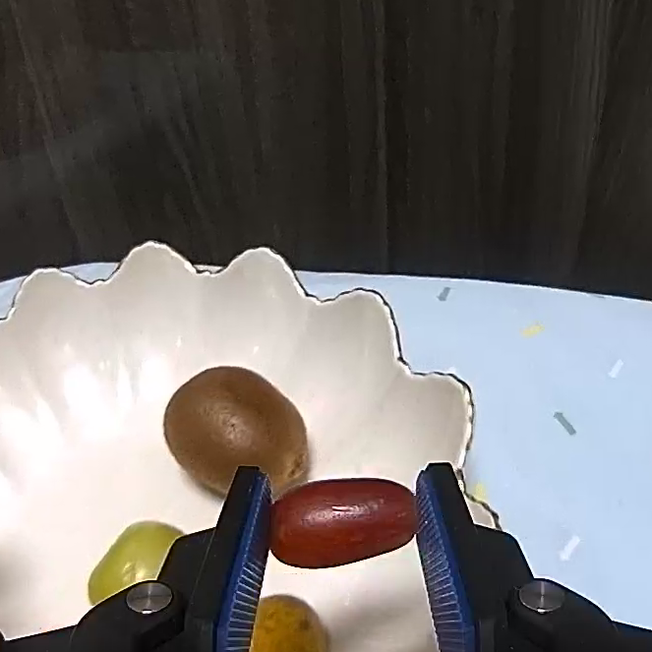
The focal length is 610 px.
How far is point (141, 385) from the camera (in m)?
0.30
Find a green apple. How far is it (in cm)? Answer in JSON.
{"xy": [132, 562], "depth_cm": 19.0}
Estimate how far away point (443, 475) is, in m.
0.11
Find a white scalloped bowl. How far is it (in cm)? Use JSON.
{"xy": [9, 394], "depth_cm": 28.0}
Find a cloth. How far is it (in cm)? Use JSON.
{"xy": [579, 404], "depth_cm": 29.5}
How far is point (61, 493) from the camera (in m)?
0.27
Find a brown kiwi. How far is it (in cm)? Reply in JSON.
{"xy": [235, 429], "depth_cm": 23.6}
